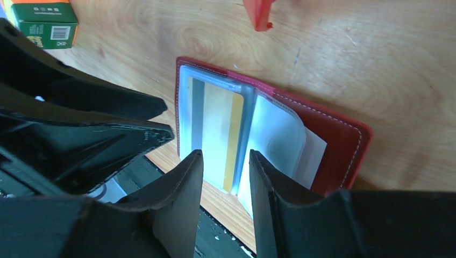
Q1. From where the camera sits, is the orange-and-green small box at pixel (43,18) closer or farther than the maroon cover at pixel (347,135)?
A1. farther

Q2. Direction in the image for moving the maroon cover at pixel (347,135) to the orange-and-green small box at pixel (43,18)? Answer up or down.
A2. up

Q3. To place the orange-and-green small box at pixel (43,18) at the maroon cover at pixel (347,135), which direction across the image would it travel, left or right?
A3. right

